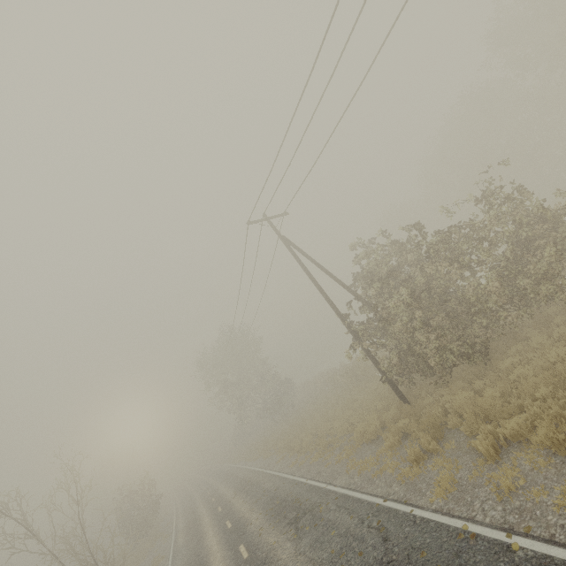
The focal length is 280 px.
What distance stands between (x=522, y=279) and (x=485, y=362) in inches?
132

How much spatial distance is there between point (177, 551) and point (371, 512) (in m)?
17.3

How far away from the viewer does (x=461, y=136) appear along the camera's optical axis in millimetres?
33750

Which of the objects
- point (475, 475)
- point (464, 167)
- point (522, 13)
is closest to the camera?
point (475, 475)

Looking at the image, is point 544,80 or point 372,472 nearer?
point 372,472

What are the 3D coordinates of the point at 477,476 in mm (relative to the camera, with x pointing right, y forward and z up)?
(4619, 6734, -4598)

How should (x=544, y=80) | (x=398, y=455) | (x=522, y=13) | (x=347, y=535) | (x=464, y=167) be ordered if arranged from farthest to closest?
(x=464, y=167) → (x=544, y=80) → (x=522, y=13) → (x=398, y=455) → (x=347, y=535)

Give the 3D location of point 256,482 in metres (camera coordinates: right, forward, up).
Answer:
(-1.82, 19.12, -13.48)

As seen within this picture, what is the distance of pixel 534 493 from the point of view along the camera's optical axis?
5.32 metres

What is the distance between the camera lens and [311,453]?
17.1 meters

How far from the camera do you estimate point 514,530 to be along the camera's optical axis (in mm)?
5012

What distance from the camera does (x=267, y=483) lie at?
1716 cm

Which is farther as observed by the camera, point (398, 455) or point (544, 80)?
point (544, 80)

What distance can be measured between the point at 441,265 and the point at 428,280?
1.36m

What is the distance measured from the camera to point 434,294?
1214 centimetres

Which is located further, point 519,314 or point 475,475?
point 519,314

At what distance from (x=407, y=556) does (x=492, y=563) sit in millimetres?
1810

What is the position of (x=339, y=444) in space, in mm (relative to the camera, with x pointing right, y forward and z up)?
(2973, 14984, -8546)
